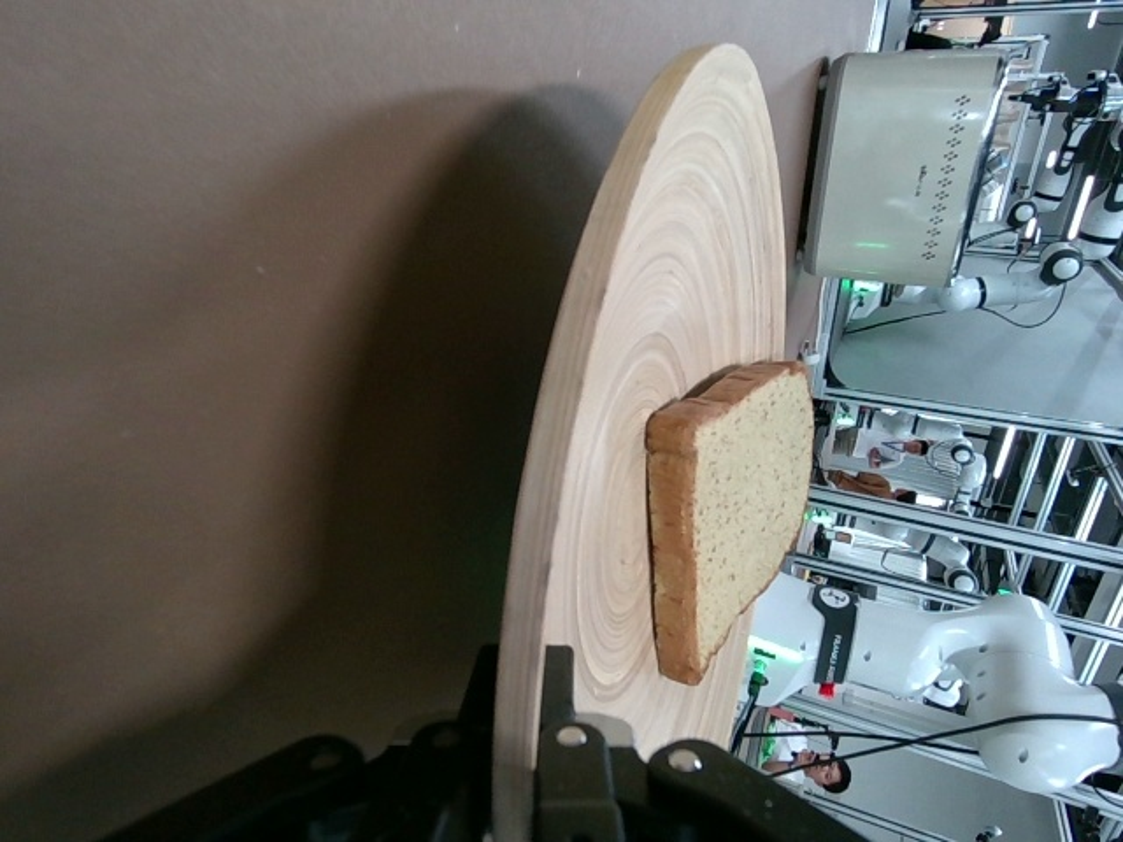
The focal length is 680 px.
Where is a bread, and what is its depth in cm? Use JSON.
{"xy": [727, 448], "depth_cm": 24.4}
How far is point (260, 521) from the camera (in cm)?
12.9
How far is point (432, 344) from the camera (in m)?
0.172
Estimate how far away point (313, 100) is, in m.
0.123
